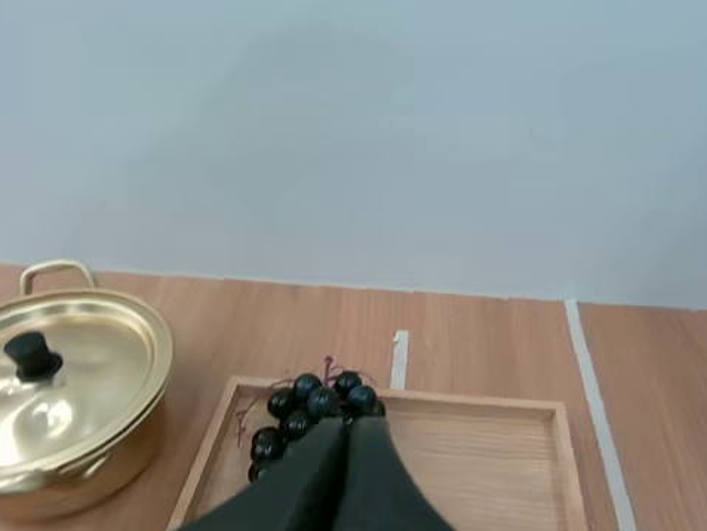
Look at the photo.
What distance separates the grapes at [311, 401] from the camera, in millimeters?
376 mm
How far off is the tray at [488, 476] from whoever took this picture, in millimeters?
404 mm
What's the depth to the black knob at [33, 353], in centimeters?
35.5 cm
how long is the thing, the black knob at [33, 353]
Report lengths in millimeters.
33 mm
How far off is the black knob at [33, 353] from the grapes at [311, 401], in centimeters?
17.5 cm
